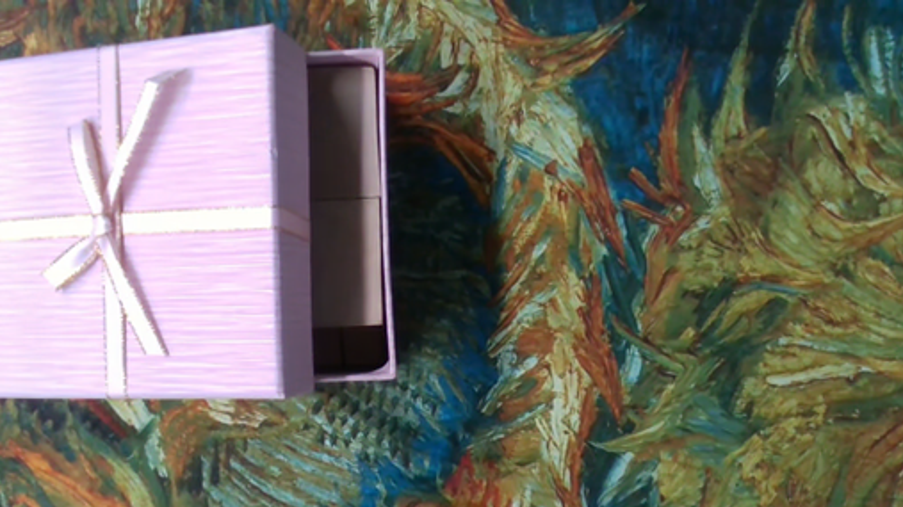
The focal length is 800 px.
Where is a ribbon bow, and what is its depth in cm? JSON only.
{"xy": [95, 248], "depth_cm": 34.5}
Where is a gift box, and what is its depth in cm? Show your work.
Position in the image: (178, 153)
Endpoints: (175, 39), (185, 398)
Apparent size = √((185 - 175)² + (398 - 39)²) = 359 px
True size ≈ 14.9 cm
Distance = focal length · true size / apparent size = 800 · 14.9 / 359 = 33.2 cm
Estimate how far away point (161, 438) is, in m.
0.43
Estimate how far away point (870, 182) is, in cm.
42.9
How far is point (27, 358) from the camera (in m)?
0.35
